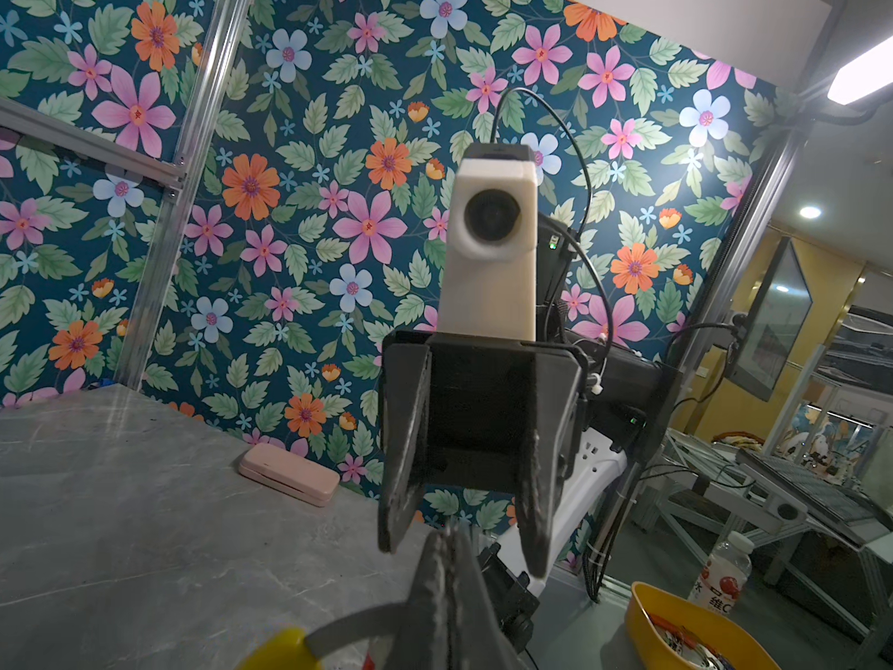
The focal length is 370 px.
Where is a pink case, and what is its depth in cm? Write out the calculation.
Pixel: (291, 476)
Edges: (242, 453), (334, 492)
Size in the image = sqrt((334 - 242)^2 + (492 - 453)^2) = 100 px
Actual size ≈ 17.1 cm
Depth = focal length * actual size / size in the image = 370 * 17.1 / 100 = 63.3 cm
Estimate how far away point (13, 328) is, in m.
0.563
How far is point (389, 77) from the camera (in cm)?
69.6
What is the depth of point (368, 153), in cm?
71.7
